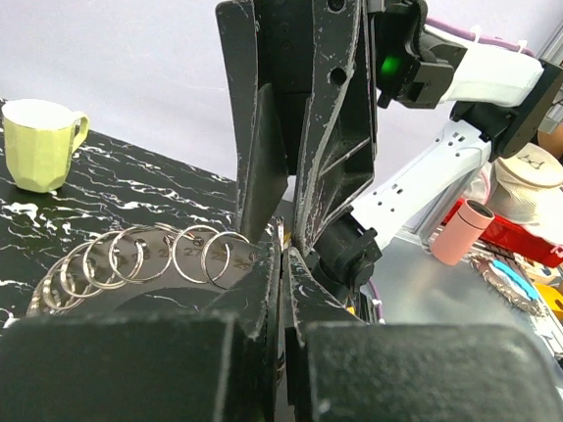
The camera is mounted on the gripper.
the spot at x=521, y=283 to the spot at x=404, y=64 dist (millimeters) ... 780
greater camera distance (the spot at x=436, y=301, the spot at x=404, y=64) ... spot at x=436, y=301
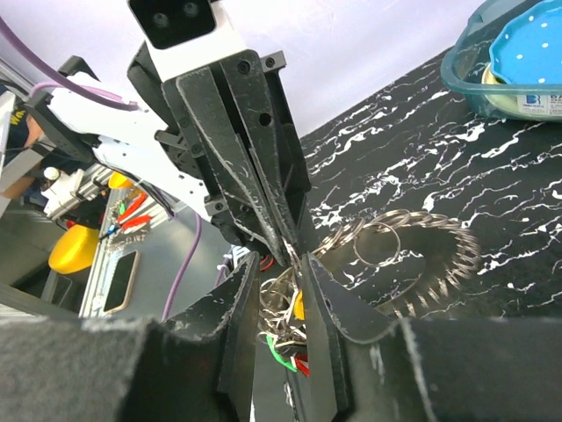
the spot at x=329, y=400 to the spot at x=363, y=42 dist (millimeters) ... 752
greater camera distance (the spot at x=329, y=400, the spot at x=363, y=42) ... spot at x=363, y=42
